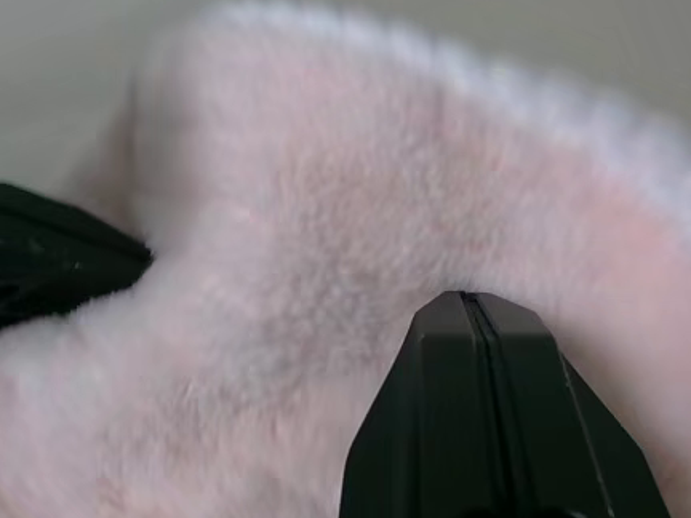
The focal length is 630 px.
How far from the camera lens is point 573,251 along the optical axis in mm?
90

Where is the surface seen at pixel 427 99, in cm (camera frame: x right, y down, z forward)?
(1.3, -2.5, 9.9)

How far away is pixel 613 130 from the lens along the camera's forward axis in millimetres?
93

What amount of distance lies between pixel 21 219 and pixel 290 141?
0.044 metres

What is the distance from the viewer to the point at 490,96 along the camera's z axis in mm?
98

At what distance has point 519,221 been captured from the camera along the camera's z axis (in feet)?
0.304

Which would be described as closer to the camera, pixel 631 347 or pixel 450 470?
pixel 450 470

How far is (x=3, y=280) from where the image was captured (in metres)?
0.104

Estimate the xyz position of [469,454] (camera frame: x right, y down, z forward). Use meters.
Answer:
(0.012, 0.019, 0.060)

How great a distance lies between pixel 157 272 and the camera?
0.105 meters

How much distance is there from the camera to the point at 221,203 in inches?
4.06

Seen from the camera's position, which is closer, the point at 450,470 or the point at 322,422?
the point at 450,470

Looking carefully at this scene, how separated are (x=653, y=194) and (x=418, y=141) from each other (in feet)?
0.116

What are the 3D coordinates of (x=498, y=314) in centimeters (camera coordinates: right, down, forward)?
(1.9, 0.7, 7.7)

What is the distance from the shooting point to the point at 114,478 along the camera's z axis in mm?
95

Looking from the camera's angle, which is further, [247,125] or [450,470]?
[247,125]

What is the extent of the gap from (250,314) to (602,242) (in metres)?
0.052

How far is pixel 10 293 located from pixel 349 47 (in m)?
0.068

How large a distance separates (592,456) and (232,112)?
7.7cm

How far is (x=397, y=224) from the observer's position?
0.310ft
